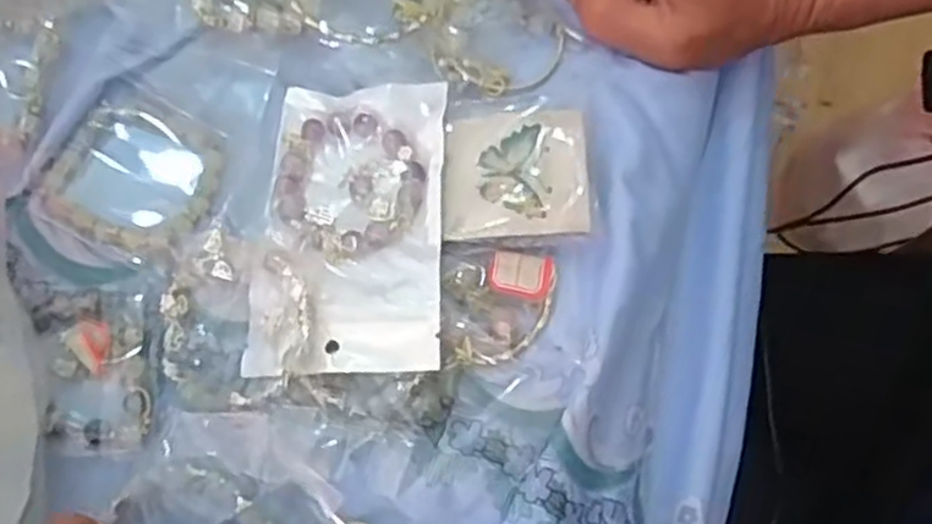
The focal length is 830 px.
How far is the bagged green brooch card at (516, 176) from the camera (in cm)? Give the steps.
Endpoints: (442, 176), (589, 176)
Real size: about 5.9 cm
Size in the image = 589 - 442 = 147 px
Depth = focal length * real size / size in the image = 830 * 5.9 / 147 = 33.3 cm
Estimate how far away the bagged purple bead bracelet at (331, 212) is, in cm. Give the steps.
Endpoints: (352, 92), (346, 375)
Real size: about 11.0 cm
Size in the image = sqrt((352 - 346)^2 + (375 - 92)^2) = 283 px
Depth = focal length * real size / size in the image = 830 * 11.0 / 283 = 32.3 cm
